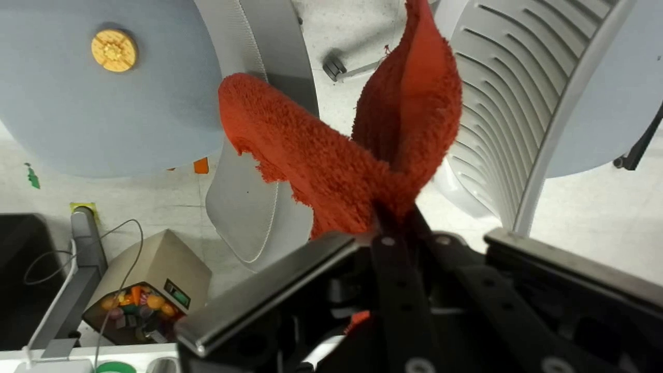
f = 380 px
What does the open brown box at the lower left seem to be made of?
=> Brown cardboard
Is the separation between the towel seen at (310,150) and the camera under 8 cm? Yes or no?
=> No.
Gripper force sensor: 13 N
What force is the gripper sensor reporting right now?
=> The gripper force sensor reads 13 N.
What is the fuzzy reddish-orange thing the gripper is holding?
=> It looks like a small towel or cloth.
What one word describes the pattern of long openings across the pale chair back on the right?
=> Slotted
